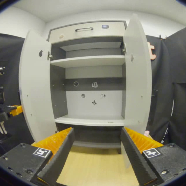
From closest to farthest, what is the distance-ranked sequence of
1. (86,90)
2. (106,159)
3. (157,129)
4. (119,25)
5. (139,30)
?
1. (139,30)
2. (119,25)
3. (106,159)
4. (86,90)
5. (157,129)

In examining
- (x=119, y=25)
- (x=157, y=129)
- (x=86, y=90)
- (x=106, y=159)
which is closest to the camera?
(x=119, y=25)

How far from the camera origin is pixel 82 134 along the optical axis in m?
0.77

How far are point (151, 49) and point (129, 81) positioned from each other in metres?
0.96

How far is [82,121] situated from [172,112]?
1.22 meters

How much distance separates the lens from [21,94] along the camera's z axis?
1.071ft

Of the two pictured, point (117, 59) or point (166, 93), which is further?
point (166, 93)

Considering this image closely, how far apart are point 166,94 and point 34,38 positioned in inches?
57.95

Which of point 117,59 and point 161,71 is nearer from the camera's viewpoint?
point 117,59

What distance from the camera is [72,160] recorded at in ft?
1.72

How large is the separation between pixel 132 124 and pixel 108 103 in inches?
17.82

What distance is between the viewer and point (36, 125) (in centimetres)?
41.0

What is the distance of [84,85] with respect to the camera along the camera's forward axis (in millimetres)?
831

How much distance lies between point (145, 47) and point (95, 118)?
680mm

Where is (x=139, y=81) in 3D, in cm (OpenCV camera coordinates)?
(16.3, -4.6, 29.5)

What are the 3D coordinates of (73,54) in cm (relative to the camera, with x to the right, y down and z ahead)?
(-18.5, -40.1, 77.0)

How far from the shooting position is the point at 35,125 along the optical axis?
397mm

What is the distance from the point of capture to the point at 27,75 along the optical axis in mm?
358

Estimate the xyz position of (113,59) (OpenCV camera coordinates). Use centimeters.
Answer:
(11.9, -22.5, 50.7)

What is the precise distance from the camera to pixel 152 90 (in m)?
0.99

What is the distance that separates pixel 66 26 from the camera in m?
0.48

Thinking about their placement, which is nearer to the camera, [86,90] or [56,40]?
[56,40]

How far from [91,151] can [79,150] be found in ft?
0.37
